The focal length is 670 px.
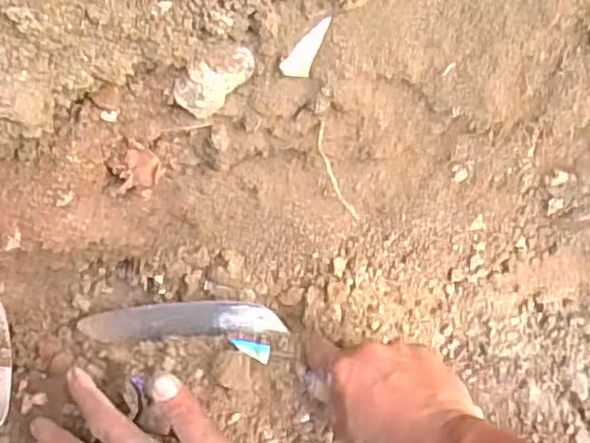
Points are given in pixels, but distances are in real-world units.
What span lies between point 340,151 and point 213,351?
6.82 inches

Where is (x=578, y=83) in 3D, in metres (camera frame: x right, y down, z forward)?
(0.189, -0.092, 0.446)

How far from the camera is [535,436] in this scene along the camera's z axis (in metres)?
0.54

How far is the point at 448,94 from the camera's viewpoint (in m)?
0.43

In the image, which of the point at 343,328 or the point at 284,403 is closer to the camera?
the point at 284,403

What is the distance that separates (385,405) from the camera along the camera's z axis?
0.45m

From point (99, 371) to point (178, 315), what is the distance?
0.07 metres

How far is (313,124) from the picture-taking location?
1.398 ft

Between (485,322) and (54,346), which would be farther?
(485,322)

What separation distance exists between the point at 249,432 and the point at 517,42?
1.066 ft

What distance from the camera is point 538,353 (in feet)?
1.89

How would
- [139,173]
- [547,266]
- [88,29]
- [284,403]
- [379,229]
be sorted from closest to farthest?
[88,29], [139,173], [284,403], [379,229], [547,266]

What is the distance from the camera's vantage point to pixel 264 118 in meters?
0.40

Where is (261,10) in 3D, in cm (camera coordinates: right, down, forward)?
(-1.7, -10.6, 33.3)

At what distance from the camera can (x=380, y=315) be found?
1.878ft

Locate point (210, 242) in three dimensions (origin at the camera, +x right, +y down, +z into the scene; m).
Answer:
(-0.064, 0.016, 0.504)

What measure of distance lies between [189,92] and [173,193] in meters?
0.11

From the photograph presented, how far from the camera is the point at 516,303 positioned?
23.25 inches

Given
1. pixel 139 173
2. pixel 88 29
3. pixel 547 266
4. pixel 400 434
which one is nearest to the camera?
pixel 88 29

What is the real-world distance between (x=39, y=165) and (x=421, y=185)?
11.20 inches

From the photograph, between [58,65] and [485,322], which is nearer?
[58,65]

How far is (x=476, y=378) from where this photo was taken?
564 millimetres
